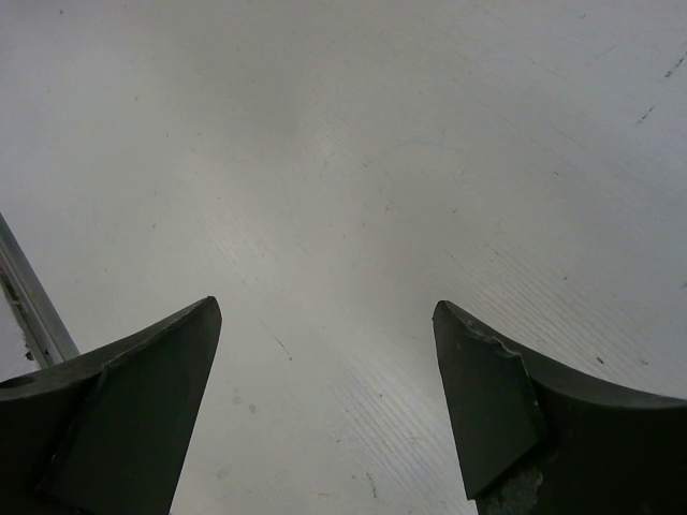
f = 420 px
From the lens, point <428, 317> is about 283 mm away.
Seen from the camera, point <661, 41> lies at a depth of 265 mm.
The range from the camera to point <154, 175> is 396 mm.
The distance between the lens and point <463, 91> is 305 mm.
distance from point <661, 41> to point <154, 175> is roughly 408 mm
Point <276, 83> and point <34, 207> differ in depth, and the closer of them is point <276, 83>.
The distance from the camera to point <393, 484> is 270 mm.
